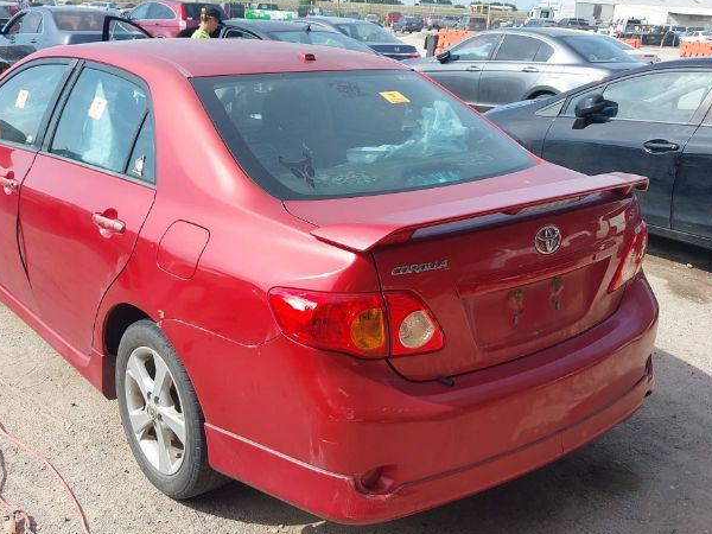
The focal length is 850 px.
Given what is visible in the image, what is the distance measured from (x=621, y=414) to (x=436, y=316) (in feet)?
3.44

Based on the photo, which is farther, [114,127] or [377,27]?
[377,27]

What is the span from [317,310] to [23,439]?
1914 millimetres

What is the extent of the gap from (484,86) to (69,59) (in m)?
8.18

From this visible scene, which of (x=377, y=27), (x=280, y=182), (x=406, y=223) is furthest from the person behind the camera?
(x=377, y=27)

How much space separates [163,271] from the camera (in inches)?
115

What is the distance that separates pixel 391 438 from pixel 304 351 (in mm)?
363

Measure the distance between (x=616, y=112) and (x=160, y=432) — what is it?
15.8 ft

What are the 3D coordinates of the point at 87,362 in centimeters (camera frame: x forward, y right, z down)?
(357, -114, 41)

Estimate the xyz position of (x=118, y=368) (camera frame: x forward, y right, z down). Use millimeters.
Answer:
(3346, -945, 403)

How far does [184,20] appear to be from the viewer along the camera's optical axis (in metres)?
18.4

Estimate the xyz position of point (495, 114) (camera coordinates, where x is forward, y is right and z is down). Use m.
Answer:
(7.70, 1.25, -1.37)

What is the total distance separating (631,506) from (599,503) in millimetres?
119

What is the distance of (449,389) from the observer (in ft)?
8.52

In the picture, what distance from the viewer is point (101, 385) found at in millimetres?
3504

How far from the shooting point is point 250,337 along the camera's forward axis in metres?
2.60

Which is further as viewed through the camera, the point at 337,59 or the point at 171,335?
the point at 337,59

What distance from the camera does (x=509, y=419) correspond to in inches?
106

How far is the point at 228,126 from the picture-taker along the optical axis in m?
3.08

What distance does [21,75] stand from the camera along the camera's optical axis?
4401mm

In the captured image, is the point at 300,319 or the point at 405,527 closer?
the point at 300,319

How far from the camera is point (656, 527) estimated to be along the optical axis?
3140 millimetres

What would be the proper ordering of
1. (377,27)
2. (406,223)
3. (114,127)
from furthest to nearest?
(377,27)
(114,127)
(406,223)
